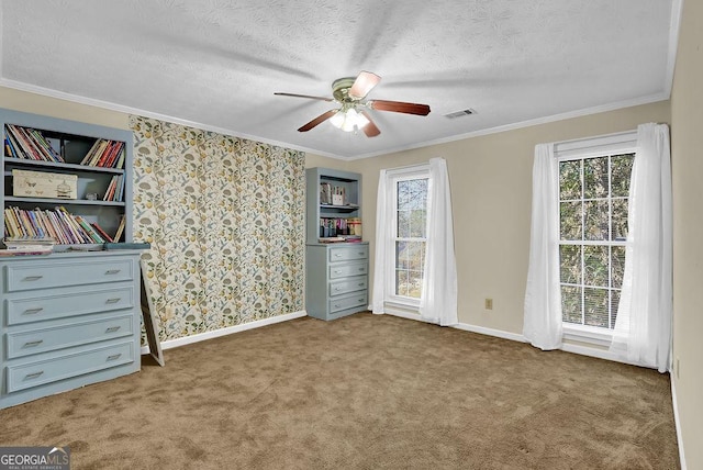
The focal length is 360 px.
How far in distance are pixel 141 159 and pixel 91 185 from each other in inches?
19.3

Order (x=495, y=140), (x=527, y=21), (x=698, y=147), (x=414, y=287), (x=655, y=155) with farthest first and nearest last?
1. (x=414, y=287)
2. (x=495, y=140)
3. (x=655, y=155)
4. (x=527, y=21)
5. (x=698, y=147)

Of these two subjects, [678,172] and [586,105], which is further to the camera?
[586,105]

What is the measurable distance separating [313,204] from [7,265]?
10.3ft

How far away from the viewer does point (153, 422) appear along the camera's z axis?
2.22 metres

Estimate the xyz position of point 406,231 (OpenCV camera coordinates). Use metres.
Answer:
(0.78, -0.05, 5.03)

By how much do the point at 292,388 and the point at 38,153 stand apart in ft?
8.95

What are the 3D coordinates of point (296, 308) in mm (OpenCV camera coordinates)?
(-766, 1009, 4910)

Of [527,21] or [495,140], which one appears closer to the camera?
[527,21]

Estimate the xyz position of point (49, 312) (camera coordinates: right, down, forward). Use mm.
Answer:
(-2202, 566, 2596)

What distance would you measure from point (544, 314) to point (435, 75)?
2.56 m

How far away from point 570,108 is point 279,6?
288 cm

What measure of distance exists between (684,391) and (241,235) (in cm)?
399

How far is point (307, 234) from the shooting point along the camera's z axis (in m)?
5.02

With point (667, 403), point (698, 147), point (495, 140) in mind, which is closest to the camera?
point (698, 147)

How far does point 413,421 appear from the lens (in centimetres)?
226

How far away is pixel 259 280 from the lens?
177 inches

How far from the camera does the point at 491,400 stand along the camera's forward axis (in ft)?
8.29

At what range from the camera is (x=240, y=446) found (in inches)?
78.2

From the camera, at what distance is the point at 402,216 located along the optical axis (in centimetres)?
509

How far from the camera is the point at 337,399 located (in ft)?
8.32

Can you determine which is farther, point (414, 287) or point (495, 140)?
point (414, 287)

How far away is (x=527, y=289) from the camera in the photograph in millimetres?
3713
